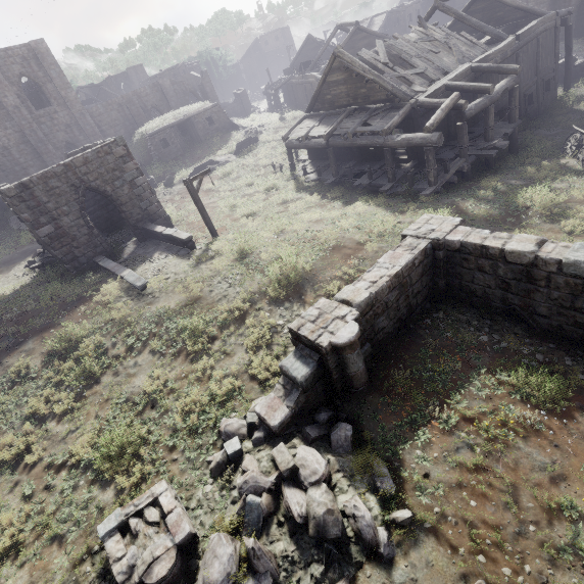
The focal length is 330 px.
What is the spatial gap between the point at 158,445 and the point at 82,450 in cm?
200

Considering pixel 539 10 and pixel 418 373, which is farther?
pixel 539 10

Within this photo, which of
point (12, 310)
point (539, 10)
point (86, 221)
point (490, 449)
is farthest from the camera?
point (539, 10)

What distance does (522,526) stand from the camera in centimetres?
571

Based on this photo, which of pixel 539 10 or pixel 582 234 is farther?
pixel 539 10

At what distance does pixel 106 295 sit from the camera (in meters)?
13.6

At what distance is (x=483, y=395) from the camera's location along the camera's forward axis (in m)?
7.62

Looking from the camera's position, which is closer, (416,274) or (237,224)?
(416,274)

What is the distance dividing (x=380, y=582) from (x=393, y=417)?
2.99m

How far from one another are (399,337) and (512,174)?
11801 mm

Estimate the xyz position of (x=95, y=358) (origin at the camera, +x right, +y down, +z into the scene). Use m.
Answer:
(-6.84, 2.30, 11.39)

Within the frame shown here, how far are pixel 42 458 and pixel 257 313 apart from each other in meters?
7.12

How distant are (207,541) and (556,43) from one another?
106 ft

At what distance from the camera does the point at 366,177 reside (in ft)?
61.8

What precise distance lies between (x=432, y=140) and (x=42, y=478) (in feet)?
58.7

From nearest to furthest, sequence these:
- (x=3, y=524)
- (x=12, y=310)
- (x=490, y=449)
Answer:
(x=490, y=449)
(x=3, y=524)
(x=12, y=310)

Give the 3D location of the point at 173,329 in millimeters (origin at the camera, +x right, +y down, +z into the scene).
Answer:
(-4235, 1303, 11641)

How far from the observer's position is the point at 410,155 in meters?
18.0

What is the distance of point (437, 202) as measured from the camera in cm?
1472

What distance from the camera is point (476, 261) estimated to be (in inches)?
351

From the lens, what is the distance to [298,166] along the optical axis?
25.0 m

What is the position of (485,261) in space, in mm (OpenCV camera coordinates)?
(5135, -818, 8711)

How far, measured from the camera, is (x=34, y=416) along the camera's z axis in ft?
33.0
